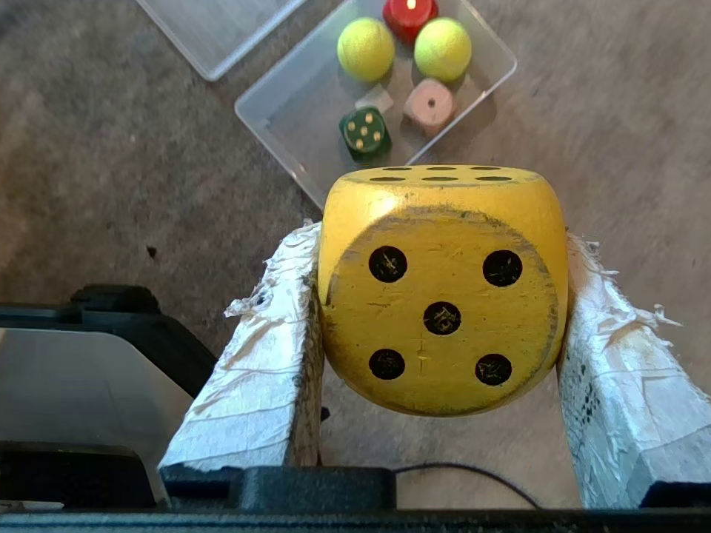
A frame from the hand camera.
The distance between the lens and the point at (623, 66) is 564 millimetres.
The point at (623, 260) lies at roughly 582 millimetres from the camera.
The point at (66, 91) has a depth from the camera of 628 millimetres.
